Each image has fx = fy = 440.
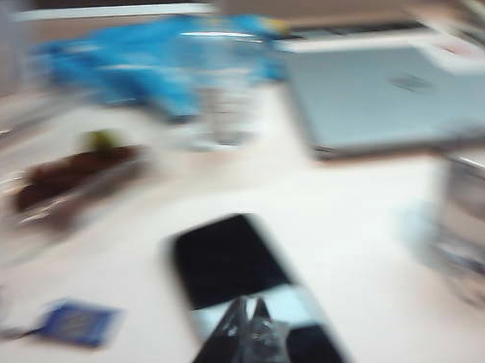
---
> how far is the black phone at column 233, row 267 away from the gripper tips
10.4 inches
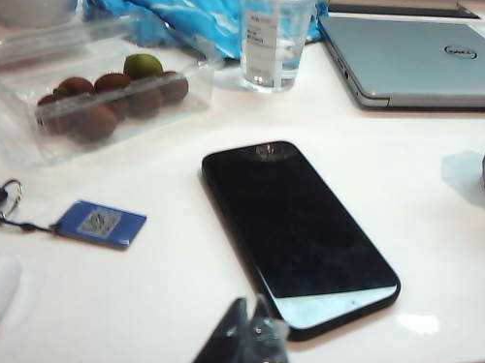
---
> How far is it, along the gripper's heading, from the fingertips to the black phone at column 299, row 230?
6.3 inches
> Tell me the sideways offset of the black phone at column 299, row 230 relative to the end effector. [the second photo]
right 0.5 inches
